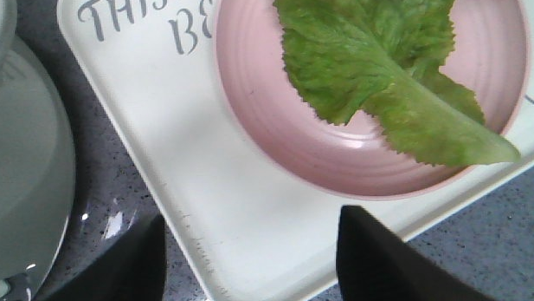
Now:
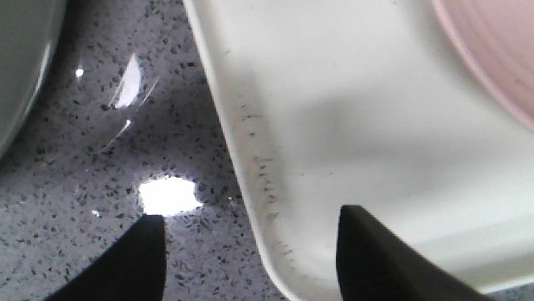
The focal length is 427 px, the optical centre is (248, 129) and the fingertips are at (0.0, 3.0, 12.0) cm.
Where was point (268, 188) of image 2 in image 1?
[204, 255]
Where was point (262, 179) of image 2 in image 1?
[199, 251]
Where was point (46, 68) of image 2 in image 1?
[67, 222]
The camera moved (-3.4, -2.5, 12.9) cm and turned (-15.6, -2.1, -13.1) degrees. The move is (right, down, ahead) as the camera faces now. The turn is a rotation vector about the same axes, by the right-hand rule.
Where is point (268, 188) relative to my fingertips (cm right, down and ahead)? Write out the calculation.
Same point in image 1: (204, 255)
Lens distortion: small
Corrected for the turn = (204, 255) rotated by (15.6, 2.1, 13.1) degrees = (208, 125)
Disparity in y = 125 - 188 = -63 px
Pixels from centre = 125 - 129 = -4 px
Depth = (focal length * move down - pixels from centre * move ahead) / disparity = (427 * (-2.5) - (-4) * 12.9) / (-63) = (-1067.5 - (-51.6)) / (-63) = -1015.9 / (-63) = 16.1 cm
Right of the camera = (x - centre x) * depth / focal length = (268 - 248) * 16.1 / 427 = 0.8 cm
Down from the camera = (y - centre y) * depth / focal length = (188 - 129) * 16.1 / 427 = 2.2 cm
From the fingertips = (right, down, depth) - fingertips = (0.8, 2.2, 16.1) - (0.0, 3.0, 12.0) = (0.8, -0.8, 4.1) cm
Is that point where the fingertips would close? no
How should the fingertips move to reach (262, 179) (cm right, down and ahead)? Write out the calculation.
Same point in image 1: (199, 251)
Lens distortion: small
Corrected for the turn = (199, 251) rotated by (15.6, 2.1, 13.1) degrees = (204, 120)
Disparity in y = 120 - 179 = -59 px
Pixels from centre = 120 - 129 = -9 px
Depth = (focal length * move down - pixels from centre * move ahead) / disparity = (427 * (-2.5) - (-9) * 12.9) / (-59) = (-1067.5 - (-116.1)) / (-59) = -951.4 / (-59) = 16.1 cm
Right of the camera = (x - centre x) * depth / focal length = (262 - 248) * 16.1 / 427 = 0.5 cm
Down from the camera = (y - centre y) * depth / focal length = (179 - 129) * 16.1 / 427 = 1.9 cm
From the fingertips = (right, down, depth) - fingertips = (0.5, 1.9, 16.1) - (0.0, 3.0, 12.0) = (0.5, -1.1, 4.1) cm
Is that point where the fingertips would close? no
